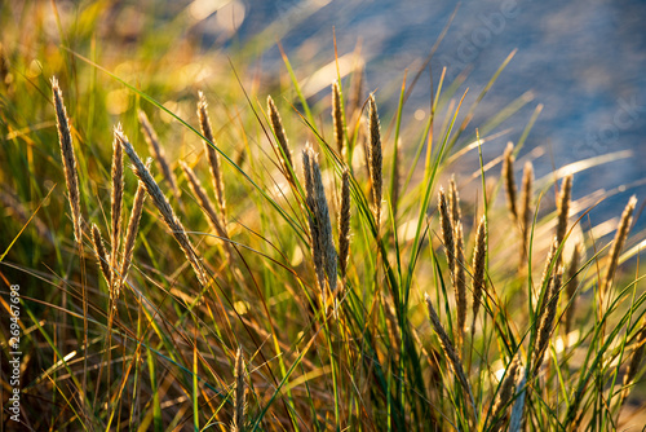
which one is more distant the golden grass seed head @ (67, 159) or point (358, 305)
point (358, 305)
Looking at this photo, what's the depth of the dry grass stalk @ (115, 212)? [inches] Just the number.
31.4
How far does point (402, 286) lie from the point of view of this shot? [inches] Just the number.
35.3
